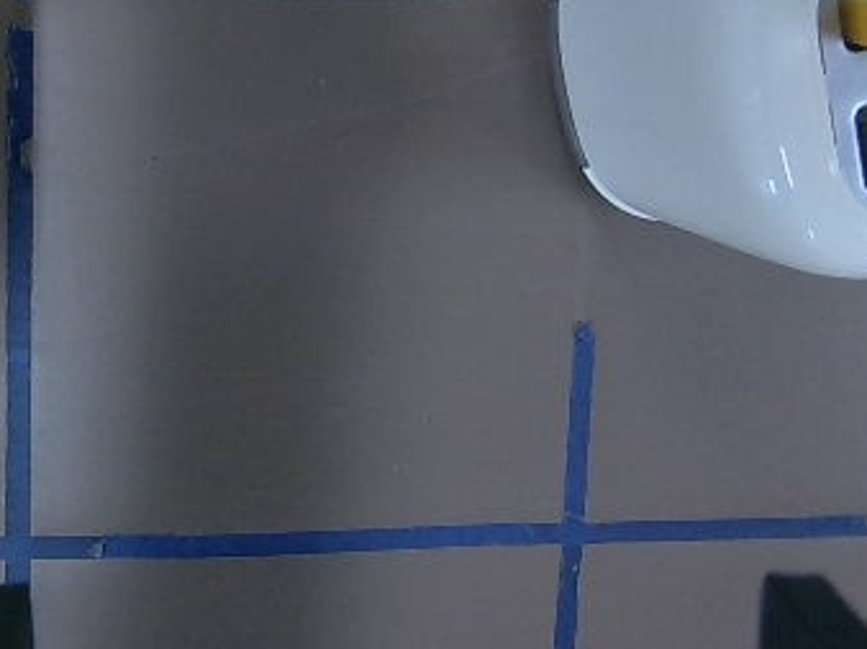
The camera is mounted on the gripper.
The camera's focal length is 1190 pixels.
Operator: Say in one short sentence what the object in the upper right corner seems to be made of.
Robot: It seems to be made of smooth, glossy plastic.
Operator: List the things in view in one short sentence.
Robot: There are strips of blue tape on a grey-brown surface, part of a glossy white object with a yellow part at the right edge, and dark gripper tips in the bottom corners.
Operator: For the toaster at <747, 111>, what's the left/right correction for the gripper? Give it in m. No need to be exact. Count right as positive.
Robot: 0.12
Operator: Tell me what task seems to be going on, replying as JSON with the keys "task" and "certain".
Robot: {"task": "unclear; the gripper is over a taped surface and isn't visibly holding anything", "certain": false}
